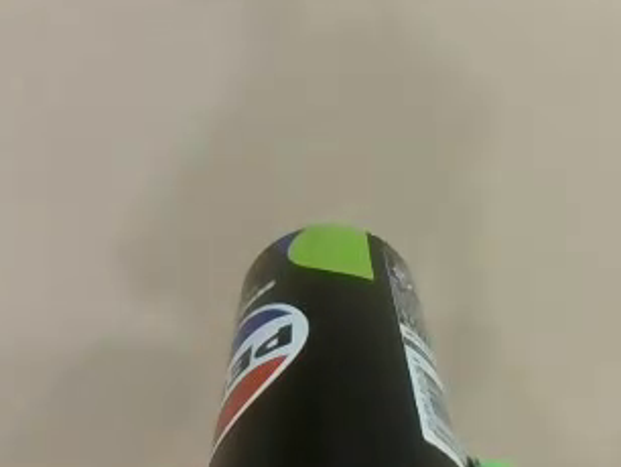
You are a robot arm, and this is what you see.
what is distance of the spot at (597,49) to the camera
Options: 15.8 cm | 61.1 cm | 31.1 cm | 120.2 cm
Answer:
31.1 cm
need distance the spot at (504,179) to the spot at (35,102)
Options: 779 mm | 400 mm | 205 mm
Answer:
205 mm
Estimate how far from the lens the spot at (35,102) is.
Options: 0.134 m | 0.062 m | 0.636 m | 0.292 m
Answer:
0.292 m
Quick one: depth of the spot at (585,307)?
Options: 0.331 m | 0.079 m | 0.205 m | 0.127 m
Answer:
0.331 m
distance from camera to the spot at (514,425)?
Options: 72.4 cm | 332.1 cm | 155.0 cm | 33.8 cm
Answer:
33.8 cm
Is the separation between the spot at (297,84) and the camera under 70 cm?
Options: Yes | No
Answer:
Yes
